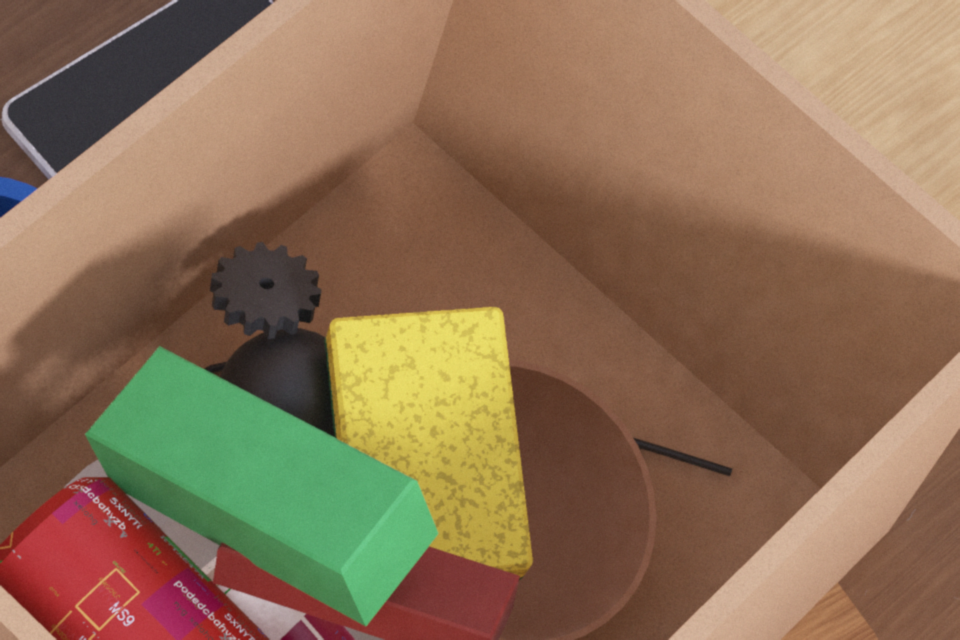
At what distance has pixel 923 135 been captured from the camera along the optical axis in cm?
263.2

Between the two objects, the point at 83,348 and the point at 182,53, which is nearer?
the point at 83,348

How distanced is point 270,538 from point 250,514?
12 millimetres

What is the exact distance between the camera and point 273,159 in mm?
1498

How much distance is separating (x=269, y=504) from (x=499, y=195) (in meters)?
0.358

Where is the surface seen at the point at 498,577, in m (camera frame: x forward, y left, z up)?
(1.334, -0.007, -0.099)

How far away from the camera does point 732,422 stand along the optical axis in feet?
5.199

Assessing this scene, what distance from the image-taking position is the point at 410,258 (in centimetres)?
159.4

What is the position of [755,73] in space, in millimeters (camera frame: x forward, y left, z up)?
(1415, -112, 100)

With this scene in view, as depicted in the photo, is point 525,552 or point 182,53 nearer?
point 525,552

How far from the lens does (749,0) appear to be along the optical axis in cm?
266.1

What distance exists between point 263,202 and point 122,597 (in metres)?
0.279

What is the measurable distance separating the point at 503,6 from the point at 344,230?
0.144 meters

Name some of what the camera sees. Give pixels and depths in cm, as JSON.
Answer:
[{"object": "sponge", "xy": [438, 421], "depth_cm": 143.7}]

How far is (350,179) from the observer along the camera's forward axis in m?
1.608

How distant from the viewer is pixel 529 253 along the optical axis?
5.272ft

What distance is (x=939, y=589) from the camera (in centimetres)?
156.7

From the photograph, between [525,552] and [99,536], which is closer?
[99,536]
